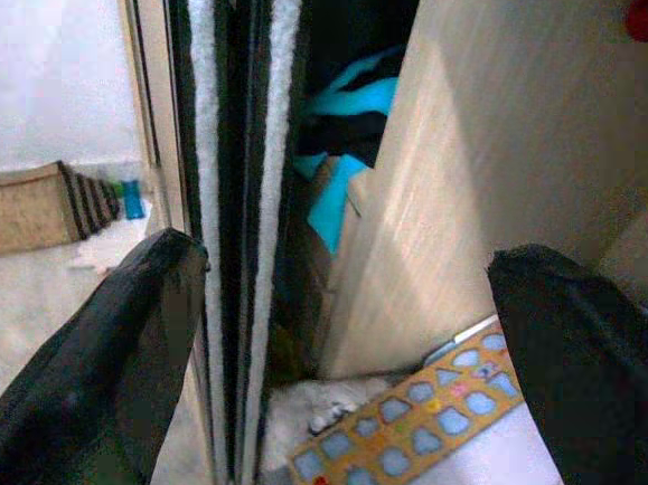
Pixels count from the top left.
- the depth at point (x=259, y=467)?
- Somewhere near 57.9 centimetres.
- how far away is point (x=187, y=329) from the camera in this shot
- The depth is 8.9 centimetres.
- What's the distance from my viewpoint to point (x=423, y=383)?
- 53.5 centimetres.
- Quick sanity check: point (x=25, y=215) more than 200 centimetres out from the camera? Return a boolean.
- false
